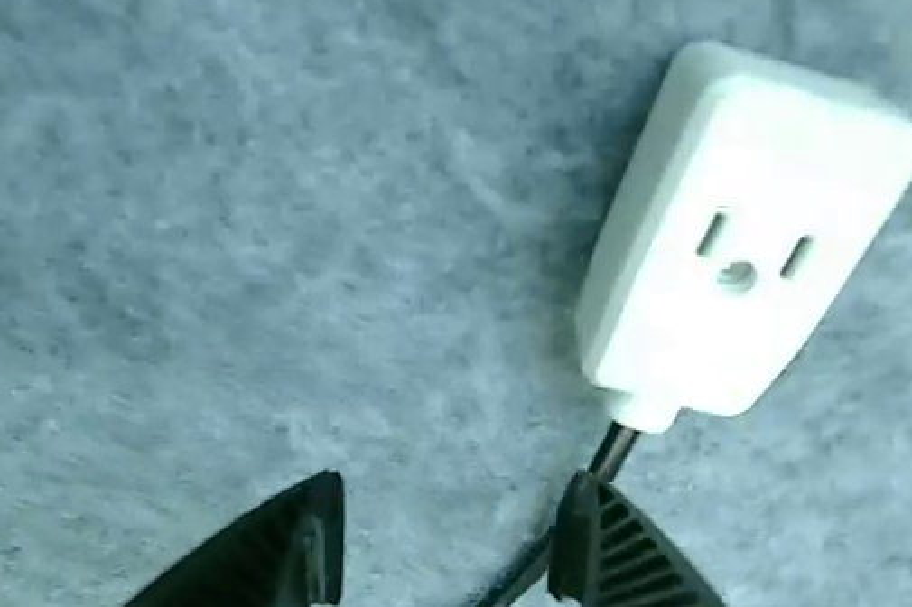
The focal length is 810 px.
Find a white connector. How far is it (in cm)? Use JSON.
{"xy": [770, 167], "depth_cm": 10.0}
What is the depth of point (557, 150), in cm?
11.9
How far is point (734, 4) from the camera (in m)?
0.11
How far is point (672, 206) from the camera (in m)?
0.10
